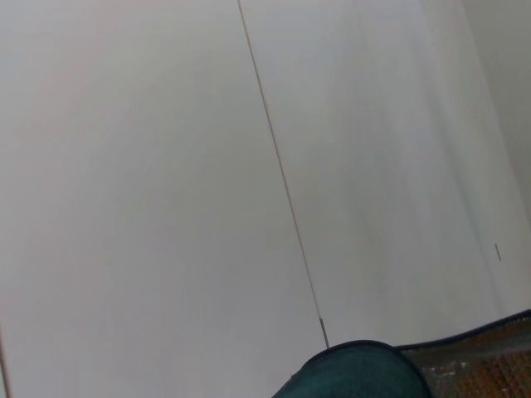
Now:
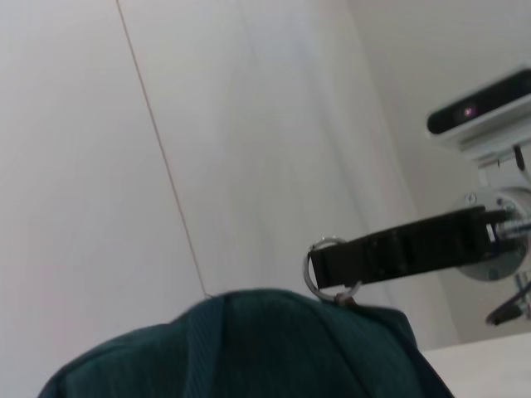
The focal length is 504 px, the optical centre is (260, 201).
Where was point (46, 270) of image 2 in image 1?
[164, 250]
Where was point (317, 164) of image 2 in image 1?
[425, 154]
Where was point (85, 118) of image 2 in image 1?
[202, 99]
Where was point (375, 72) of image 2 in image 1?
[487, 57]
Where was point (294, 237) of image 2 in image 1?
[400, 231]
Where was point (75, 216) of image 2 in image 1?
[192, 198]
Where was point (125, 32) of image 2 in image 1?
[241, 13]
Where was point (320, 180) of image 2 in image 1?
[428, 171]
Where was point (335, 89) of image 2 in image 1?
[445, 74]
